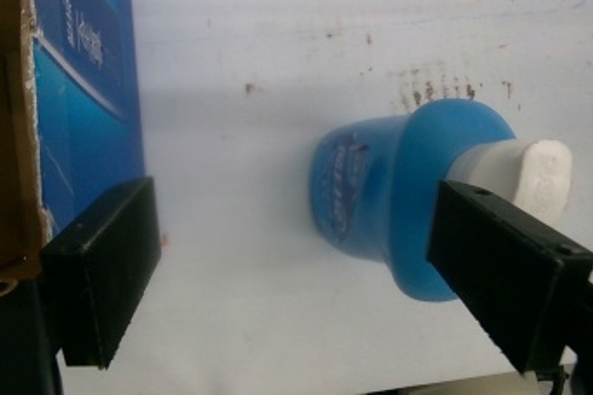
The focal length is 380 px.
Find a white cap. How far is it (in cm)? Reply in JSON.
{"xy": [521, 168], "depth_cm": 10.4}
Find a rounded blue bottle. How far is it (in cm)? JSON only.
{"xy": [385, 156], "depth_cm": 15.6}
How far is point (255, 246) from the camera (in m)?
0.299
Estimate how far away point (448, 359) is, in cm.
31.6
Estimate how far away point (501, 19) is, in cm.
30.5
